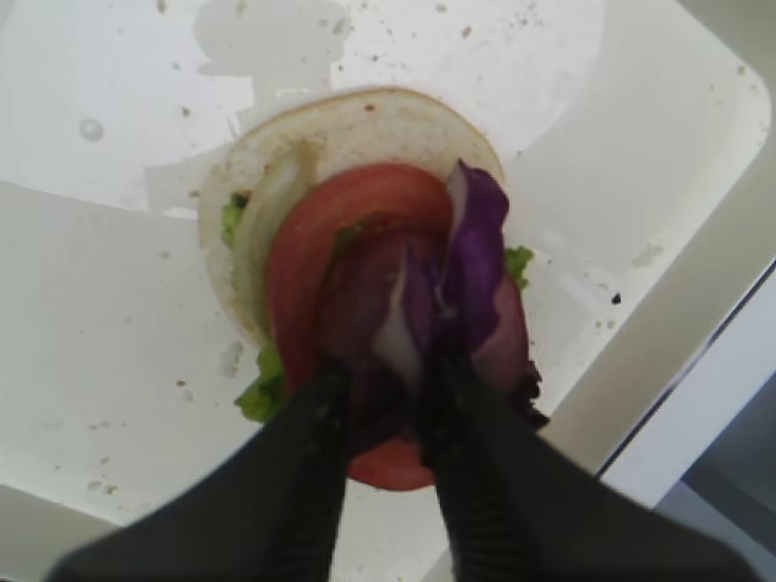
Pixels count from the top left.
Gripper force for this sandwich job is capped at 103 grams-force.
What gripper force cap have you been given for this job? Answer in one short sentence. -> The gripper force cap is 103 grams-force.
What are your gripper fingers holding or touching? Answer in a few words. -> Purple leafy vegetable pieces
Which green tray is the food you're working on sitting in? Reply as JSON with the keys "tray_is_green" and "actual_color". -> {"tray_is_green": false, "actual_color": "white"}
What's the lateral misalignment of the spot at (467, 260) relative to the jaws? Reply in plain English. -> About 1.5 cm to the right.
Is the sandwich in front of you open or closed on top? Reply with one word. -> Open
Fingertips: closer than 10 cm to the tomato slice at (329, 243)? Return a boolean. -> True
